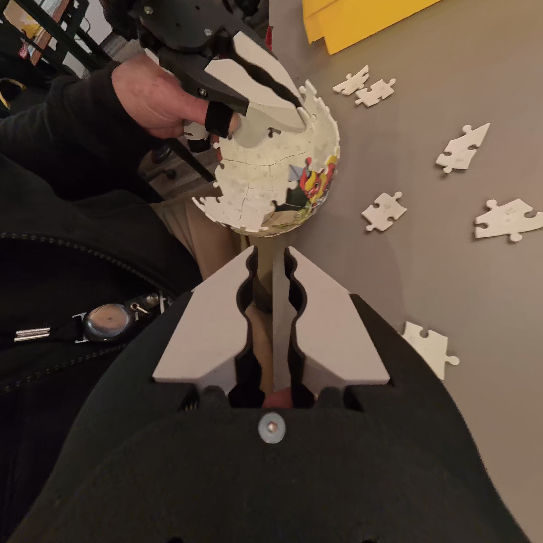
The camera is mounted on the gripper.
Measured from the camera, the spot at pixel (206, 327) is 78 mm away.
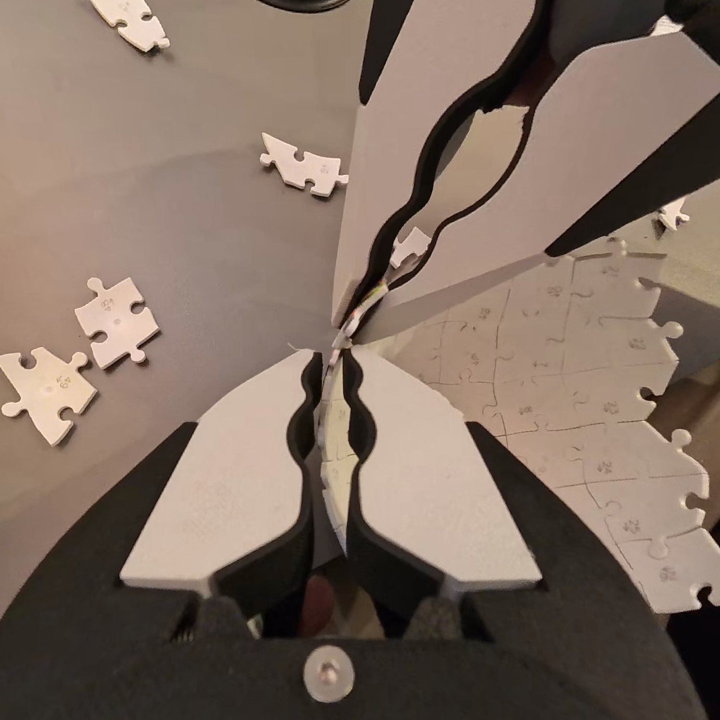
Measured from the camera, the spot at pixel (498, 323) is 174 mm away.
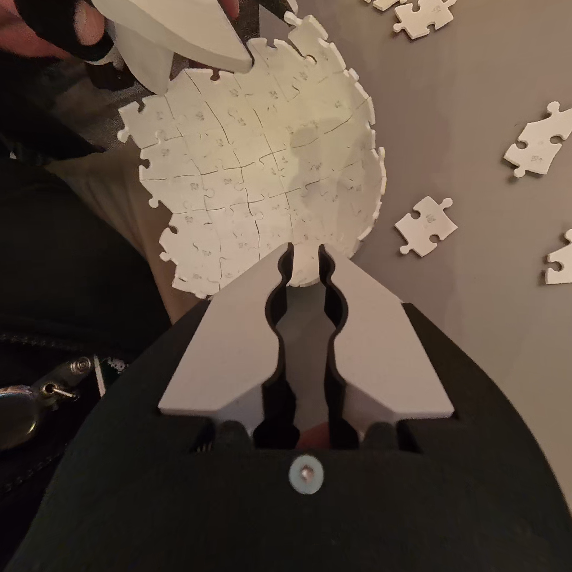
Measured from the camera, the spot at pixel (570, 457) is 136 mm away.
